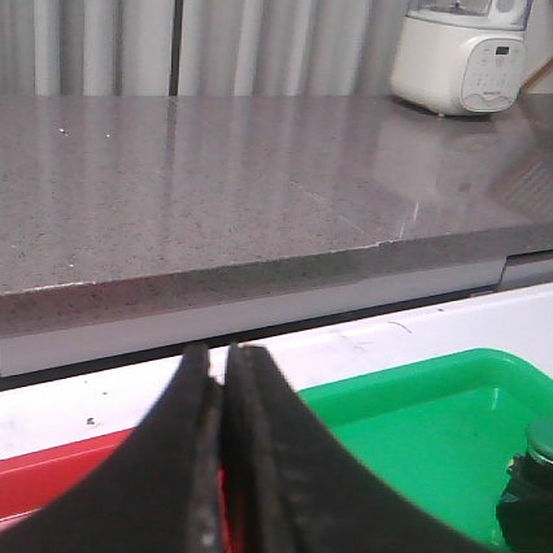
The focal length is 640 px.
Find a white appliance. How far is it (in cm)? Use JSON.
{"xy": [462, 56], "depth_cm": 116.3}
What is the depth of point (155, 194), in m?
0.724
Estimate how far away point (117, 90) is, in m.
1.186
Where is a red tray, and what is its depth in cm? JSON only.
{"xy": [9, 509], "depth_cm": 42.2}
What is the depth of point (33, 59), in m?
1.086
